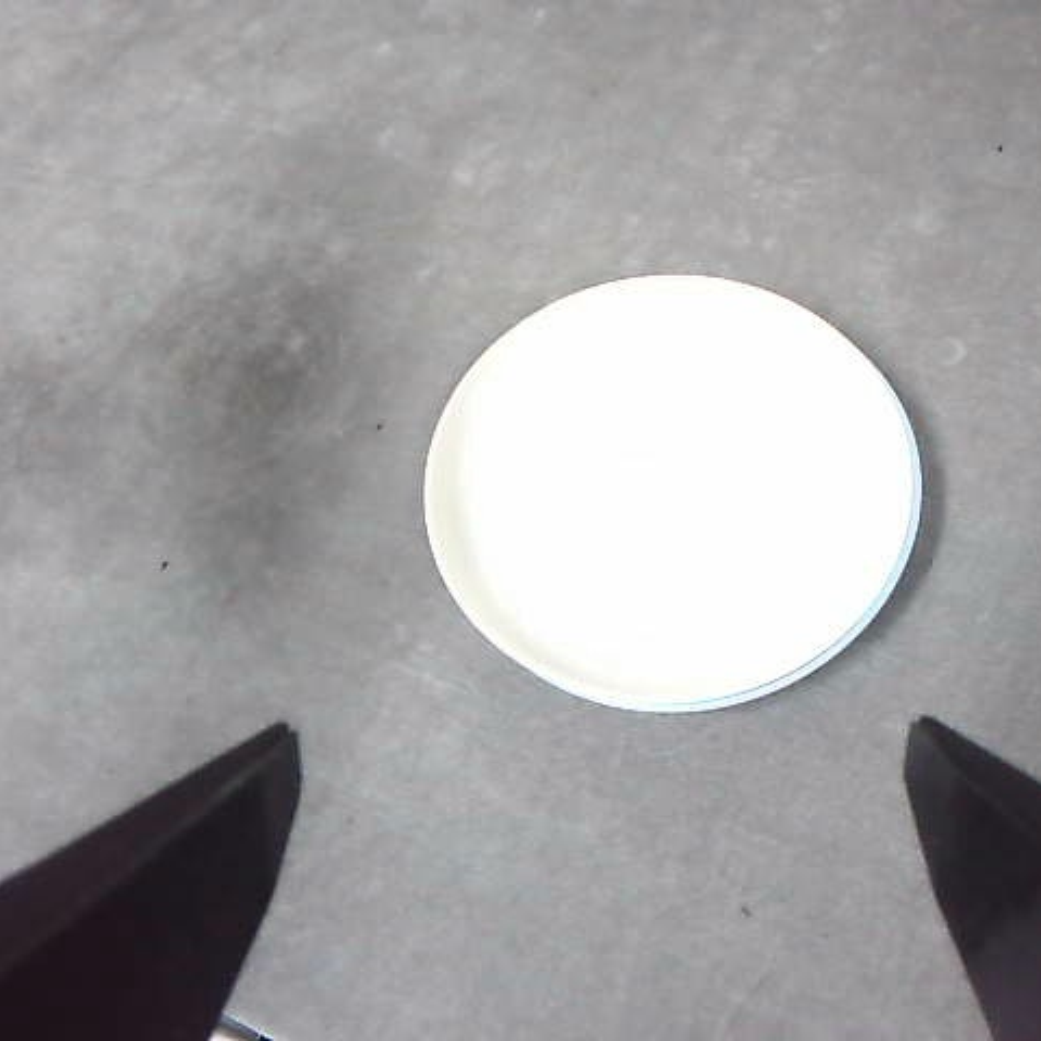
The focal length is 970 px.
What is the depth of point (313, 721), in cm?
42.1
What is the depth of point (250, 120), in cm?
61.9
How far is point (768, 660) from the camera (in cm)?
38.7
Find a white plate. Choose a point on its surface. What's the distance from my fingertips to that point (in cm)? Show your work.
Where the fingertips would meet: pixel (610, 752), depth ~ 12.3 cm
White plate: pixel (673, 489), depth ~ 43.7 cm
Forward = object depth - fingertip depth = 43.7 - 12.3 = 31.4 cm
Right of the fingertips ~ 3.1 cm
Down from the fingertips ~ -4.2 cm
Straight-line distance = sqrt(forward**2 + right**2 + down**2) = sqrt(31.4**2 + 3.1**2 + (-4.2)**2) = 31.8 cm
